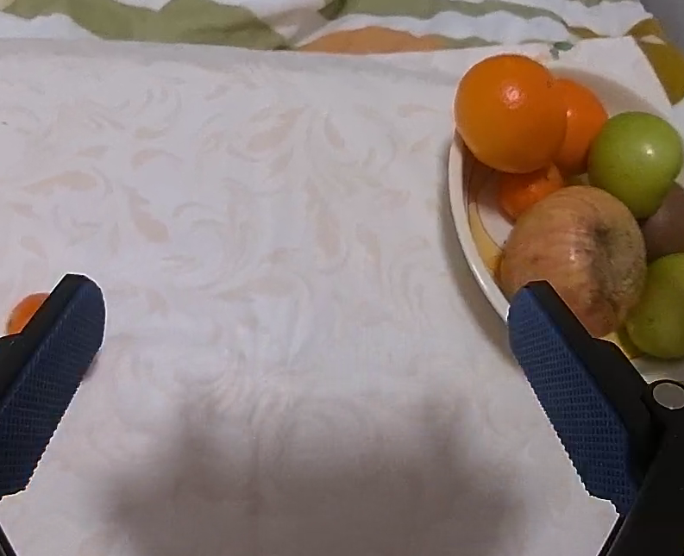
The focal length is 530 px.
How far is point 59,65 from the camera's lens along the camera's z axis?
26.3cm

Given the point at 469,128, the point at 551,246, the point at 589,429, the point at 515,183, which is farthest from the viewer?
the point at 515,183

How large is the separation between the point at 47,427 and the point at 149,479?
139 mm

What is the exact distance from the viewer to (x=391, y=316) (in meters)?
0.253

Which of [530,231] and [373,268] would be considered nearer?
[530,231]

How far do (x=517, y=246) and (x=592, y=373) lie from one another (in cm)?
14.5

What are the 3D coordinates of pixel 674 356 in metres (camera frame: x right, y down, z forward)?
(0.167, 0.051, 0.233)

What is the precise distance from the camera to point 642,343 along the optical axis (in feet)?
0.785

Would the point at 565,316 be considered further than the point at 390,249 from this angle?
No

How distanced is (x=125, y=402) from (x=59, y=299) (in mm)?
134

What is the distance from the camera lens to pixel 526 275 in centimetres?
21.7

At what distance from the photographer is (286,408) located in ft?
0.755

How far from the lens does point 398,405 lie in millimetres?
240

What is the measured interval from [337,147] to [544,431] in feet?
0.610

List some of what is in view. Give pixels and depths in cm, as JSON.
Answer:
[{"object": "pale floral-cloth table", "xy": [226, 213], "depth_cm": 25.5}]

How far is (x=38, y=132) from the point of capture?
24.7cm

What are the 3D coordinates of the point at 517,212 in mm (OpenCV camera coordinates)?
(90, -30, 260)

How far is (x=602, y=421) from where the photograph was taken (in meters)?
0.080
